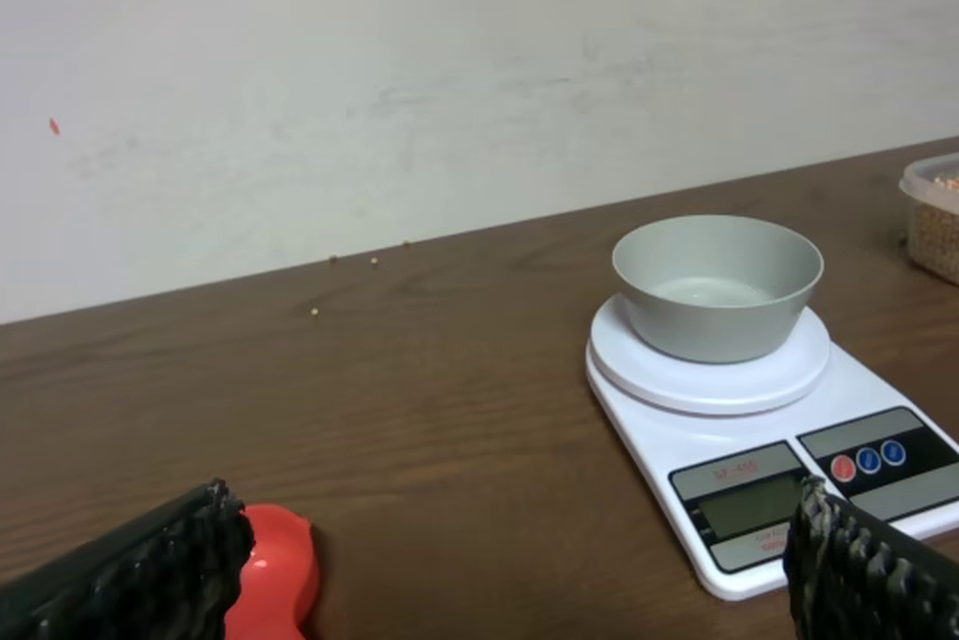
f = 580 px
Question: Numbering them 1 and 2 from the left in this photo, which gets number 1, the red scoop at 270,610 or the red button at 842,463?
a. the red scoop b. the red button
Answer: a

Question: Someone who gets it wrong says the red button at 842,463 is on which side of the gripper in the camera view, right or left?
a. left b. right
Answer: a

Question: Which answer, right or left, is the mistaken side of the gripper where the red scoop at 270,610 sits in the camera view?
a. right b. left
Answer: a

